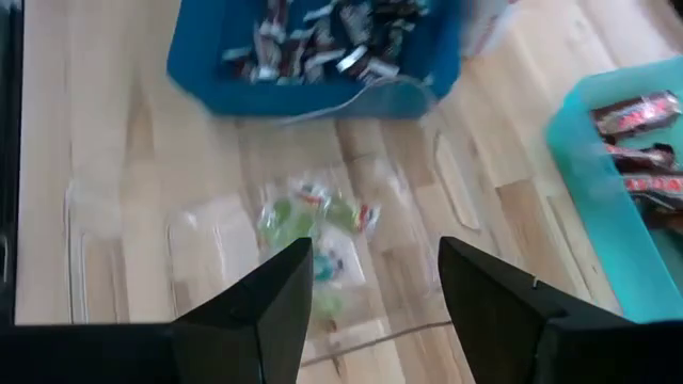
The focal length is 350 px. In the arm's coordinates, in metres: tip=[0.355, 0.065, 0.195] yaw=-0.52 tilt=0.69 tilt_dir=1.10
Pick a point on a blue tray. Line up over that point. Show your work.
Blue tray: at (638, 254)
Where the gripper would land: (370, 288)
Gap right in the picture ≈ 0.204 m
Gap up in the picture ≈ 0.022 m
Picture right, in the arm's axes = (cos(yaw), sin(yaw)) = (cos(-0.52), sin(-0.52)) = (0.868, -0.497)
Picture up, in the arm's axes = (-sin(yaw), cos(yaw)) = (0.497, 0.868)
Move = gap right * picture right + gap up * picture up = 0.204 * (0.868, -0.497) + 0.022 * (0.497, 0.868) = (0.188, -0.082) m
Target = tip + move = (0.355, 0.065) + (0.188, -0.082) = (0.543, -0.017) m
Distance to move = sqrt(0.188^2 + (-0.082)^2) = 0.205 m
Lined up already (within 0.02 m)? 0.205 >= 0.02, so no
